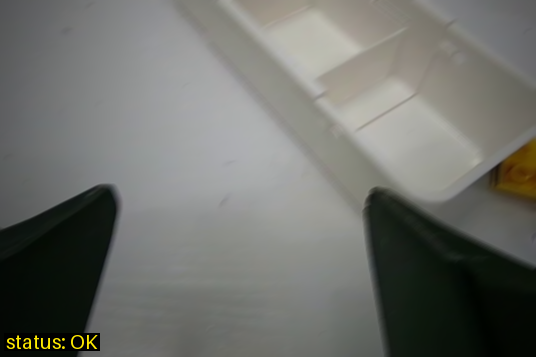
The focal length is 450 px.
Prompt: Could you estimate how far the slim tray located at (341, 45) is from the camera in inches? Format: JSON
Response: {"result_in": 12.5}

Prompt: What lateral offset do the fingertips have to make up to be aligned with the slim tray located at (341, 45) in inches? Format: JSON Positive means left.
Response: {"left_in": -2.7}

